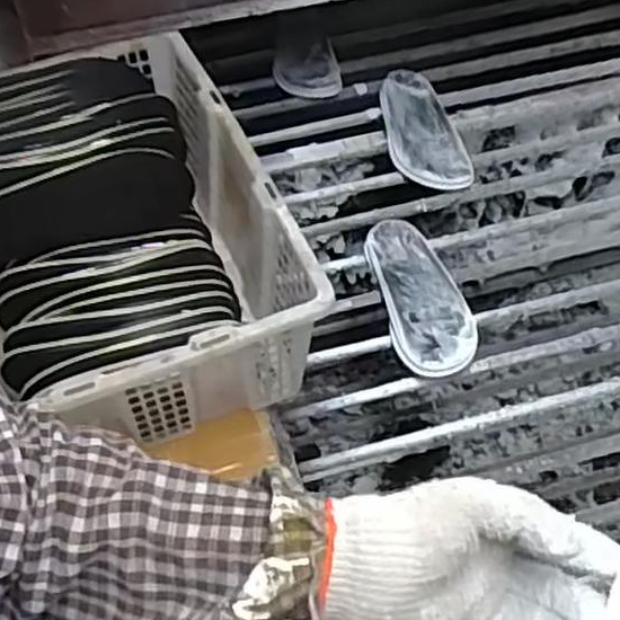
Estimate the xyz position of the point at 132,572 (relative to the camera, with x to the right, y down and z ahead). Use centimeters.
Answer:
(-9.8, 14.5, 44.0)

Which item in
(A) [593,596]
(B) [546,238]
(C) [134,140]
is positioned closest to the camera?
(A) [593,596]

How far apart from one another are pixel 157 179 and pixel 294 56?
533 millimetres

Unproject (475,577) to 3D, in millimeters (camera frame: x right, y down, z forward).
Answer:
(90, 146, 442)

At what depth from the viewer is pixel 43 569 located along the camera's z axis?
0.440 meters

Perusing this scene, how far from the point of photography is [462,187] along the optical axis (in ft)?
3.608

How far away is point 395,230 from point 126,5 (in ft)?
1.371

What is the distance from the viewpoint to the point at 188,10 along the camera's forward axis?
1001mm

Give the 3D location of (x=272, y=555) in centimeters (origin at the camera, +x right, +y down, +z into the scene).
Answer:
(-1.9, 12.6, 41.2)

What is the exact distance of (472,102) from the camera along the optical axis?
1.265 metres

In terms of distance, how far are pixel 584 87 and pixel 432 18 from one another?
0.867 ft

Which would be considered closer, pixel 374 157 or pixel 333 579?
pixel 333 579

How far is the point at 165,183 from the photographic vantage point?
2.884 feet

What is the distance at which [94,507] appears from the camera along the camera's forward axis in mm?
440

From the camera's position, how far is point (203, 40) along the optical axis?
1.345m

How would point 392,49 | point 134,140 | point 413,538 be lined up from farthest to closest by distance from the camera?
point 392,49 > point 134,140 > point 413,538

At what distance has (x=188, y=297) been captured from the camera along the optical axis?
83.0cm

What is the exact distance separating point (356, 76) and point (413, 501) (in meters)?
0.991

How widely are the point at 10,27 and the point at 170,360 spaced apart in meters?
0.809

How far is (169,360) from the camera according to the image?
67.8cm

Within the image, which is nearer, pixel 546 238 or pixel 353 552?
pixel 353 552

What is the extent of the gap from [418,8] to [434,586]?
3.658ft
